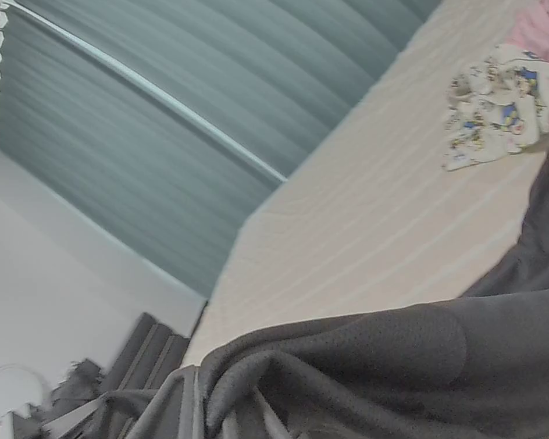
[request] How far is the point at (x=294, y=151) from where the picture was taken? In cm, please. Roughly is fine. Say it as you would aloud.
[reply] One hundred ninety-three centimetres
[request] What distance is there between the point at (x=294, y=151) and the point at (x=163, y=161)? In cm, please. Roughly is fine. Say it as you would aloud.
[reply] Ninety-seven centimetres
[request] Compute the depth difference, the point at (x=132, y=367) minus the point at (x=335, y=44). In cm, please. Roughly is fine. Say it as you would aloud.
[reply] Sixty-one centimetres
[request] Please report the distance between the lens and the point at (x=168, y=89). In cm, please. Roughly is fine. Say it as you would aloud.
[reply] One hundred seventy-seven centimetres
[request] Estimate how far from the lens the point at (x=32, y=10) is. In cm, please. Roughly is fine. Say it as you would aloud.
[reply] One hundred forty-four centimetres
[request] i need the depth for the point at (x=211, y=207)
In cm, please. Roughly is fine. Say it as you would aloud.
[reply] Two hundred twenty-nine centimetres
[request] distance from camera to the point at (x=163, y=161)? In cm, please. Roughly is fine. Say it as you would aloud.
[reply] Two hundred eleven centimetres
